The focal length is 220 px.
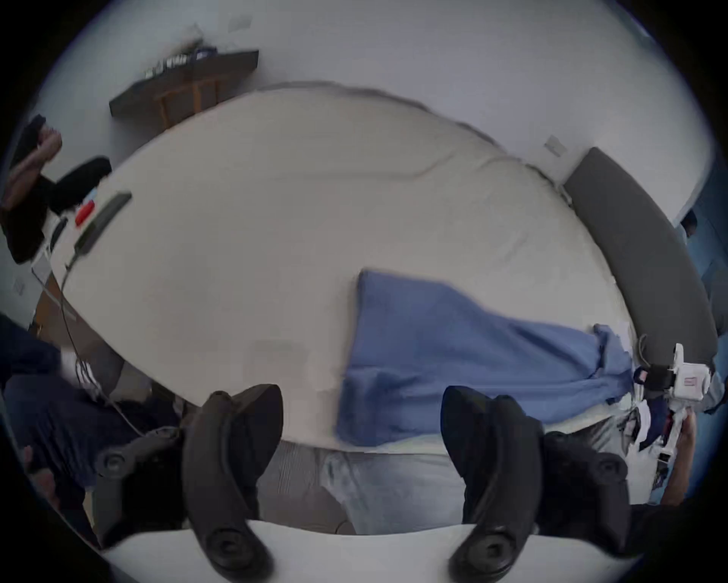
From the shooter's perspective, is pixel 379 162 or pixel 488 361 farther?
pixel 379 162

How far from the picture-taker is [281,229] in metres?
0.242

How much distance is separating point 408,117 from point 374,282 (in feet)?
2.886

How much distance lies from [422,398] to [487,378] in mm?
91

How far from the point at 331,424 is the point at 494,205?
0.534 metres

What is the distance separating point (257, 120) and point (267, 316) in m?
0.582

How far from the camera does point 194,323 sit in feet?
0.537

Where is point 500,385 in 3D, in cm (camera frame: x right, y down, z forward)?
(16.0, 10.9, 20.6)

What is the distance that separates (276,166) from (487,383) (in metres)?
0.438

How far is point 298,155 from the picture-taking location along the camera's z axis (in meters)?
0.339

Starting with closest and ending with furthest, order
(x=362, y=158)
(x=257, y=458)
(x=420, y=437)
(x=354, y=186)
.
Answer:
(x=257, y=458)
(x=420, y=437)
(x=354, y=186)
(x=362, y=158)

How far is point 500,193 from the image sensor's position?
1.580 ft

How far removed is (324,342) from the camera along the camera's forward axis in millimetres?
189

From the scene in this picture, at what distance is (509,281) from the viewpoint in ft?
0.968

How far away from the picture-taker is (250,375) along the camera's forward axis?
15.7cm

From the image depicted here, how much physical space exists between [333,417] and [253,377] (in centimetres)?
7.5

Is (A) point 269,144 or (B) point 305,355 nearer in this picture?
(B) point 305,355

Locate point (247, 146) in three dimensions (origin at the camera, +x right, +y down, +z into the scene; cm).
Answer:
(-24.1, -30.1, 33.4)

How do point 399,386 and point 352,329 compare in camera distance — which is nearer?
point 399,386

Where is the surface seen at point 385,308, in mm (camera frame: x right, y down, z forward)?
(20, 15, 208)

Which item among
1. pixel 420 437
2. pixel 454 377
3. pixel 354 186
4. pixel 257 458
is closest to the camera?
pixel 257 458

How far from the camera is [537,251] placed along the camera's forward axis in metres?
0.382

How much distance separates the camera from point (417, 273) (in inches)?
9.97
